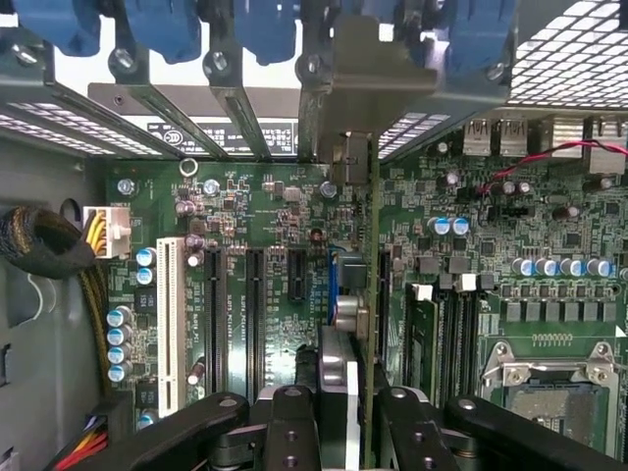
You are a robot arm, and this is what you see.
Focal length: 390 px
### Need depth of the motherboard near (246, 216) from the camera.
19.3cm

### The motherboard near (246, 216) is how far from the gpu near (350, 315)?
8.5cm

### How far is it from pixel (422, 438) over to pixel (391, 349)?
11.9cm

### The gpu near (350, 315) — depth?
13.3cm

